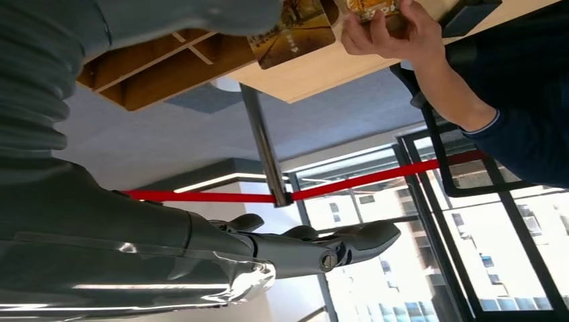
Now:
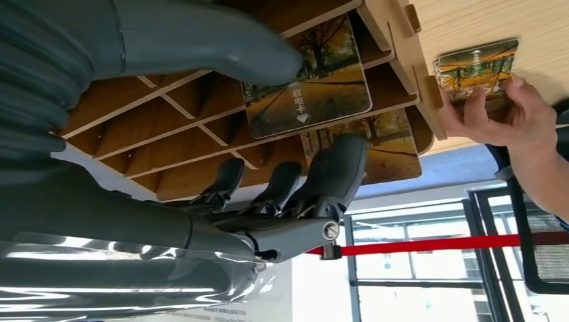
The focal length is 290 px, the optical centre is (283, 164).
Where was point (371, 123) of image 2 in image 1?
[294, 8]
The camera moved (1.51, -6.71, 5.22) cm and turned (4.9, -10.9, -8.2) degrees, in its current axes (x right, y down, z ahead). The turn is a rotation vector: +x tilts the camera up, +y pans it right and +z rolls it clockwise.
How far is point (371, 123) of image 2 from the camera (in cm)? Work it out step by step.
Match in image 1: (294, 8)
Lens distortion: small
Without the rotation = (294, 8) rotated by (-4.9, 10.9, 8.2) degrees = (369, 41)
Parallax in y = 41 − 123 = -82 px
Pixels from centre = 41 − 164 = -123 px
Depth = (focal length × move down − pixels from centre × move ahead) ÷ parallax = (290 × (-6.71) − (-123) × 5.22) ÷ (-82) = (-1945.9 − (-642.06)) ÷ (-82) = -1303.84 ÷ (-82) = 15.9 cm
